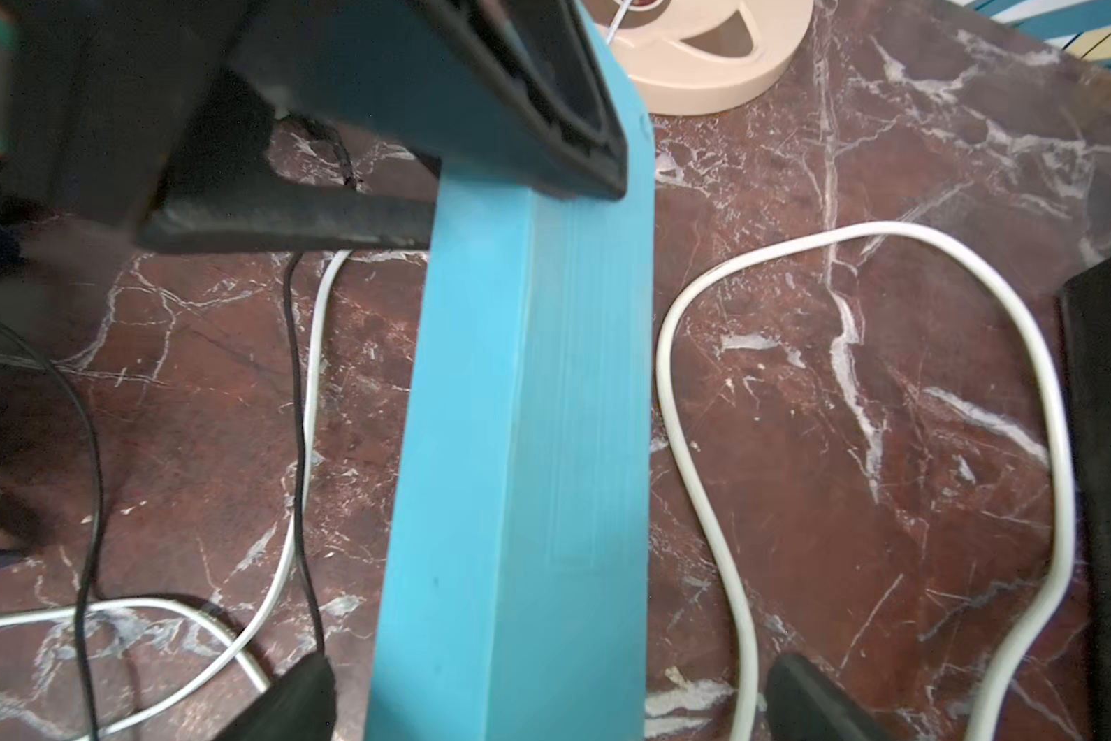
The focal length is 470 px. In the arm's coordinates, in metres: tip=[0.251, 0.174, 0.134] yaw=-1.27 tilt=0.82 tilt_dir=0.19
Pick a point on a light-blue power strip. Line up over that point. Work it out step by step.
Light-blue power strip: at (514, 468)
Going straight down, the gripper lands at: (552, 676)
Gap right in the picture ≈ -0.010 m
Gap up in the picture ≈ 0.035 m
Picture right, in the arm's axes = (cos(yaw), sin(yaw)) = (cos(-1.27), sin(-1.27)) = (0.296, -0.955)
Picture up, in the arm's axes = (-sin(yaw), cos(yaw)) = (0.955, 0.296)
Move = gap right × picture right + gap up × picture up = -0.010 × (0.296, -0.955) + 0.035 × (0.955, 0.296) = (0.030, 0.020) m
Target = tip + move = (0.251, 0.174) + (0.030, 0.020) = (0.281, 0.194) m
Distance to move = √(0.030² + 0.020²) = 0.036 m
Lined up before moving (within 0.02 m)? 0.036 ≥ 0.02, so no
